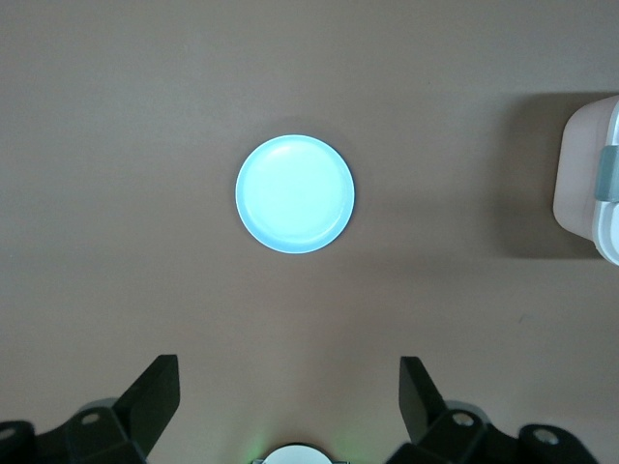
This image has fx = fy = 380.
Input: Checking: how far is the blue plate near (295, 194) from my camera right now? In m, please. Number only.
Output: 0.599
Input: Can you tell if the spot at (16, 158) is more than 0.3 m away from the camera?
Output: Yes
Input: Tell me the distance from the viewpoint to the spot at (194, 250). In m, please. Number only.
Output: 0.628
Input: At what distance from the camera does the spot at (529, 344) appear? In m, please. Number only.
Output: 0.646
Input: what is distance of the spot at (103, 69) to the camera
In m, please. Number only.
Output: 0.571
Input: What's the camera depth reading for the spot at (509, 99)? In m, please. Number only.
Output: 0.562
